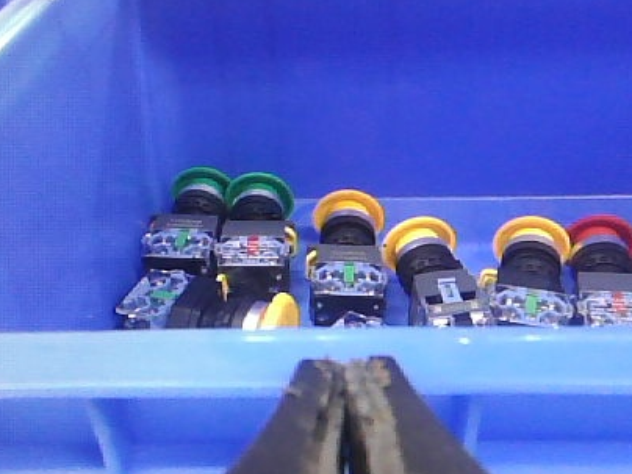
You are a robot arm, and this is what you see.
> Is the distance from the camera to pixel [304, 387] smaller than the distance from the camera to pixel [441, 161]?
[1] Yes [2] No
1
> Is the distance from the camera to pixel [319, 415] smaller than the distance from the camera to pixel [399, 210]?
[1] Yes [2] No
1
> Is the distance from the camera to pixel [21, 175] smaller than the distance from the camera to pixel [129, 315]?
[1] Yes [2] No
1
